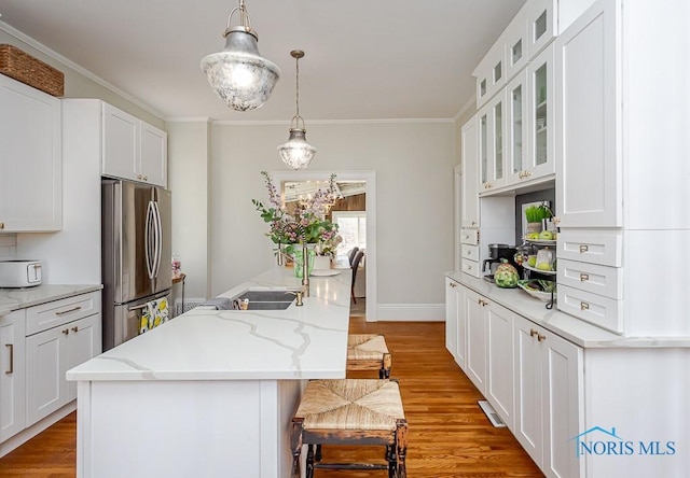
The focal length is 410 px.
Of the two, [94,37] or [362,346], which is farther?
[94,37]

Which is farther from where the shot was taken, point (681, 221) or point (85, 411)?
point (681, 221)

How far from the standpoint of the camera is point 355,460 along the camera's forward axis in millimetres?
2188

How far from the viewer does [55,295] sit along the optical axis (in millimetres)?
2570

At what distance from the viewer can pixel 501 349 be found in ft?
7.76

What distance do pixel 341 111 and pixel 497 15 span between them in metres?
2.43

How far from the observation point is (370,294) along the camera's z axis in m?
5.44

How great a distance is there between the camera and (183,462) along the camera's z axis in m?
1.17

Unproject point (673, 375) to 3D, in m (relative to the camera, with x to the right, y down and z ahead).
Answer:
(1.21, 0.50, 1.49)

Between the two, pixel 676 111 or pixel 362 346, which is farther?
pixel 362 346

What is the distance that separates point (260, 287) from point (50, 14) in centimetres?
237

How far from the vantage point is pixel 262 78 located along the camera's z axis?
1.43 m

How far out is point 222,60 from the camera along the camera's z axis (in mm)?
1376

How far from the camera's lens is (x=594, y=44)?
1.68 metres

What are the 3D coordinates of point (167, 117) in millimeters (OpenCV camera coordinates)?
(-2275, -1556, 5207)

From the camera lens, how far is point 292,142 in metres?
3.14

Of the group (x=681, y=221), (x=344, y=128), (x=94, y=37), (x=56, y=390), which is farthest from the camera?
(x=344, y=128)

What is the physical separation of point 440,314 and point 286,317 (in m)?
4.01

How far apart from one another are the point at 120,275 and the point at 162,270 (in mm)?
598

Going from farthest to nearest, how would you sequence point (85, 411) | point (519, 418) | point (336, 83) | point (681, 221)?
point (336, 83) → point (519, 418) → point (681, 221) → point (85, 411)

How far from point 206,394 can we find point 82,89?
12.4ft

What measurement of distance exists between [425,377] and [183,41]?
3.33 meters

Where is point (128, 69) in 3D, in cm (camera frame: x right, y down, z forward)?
(-200, -157, 375)
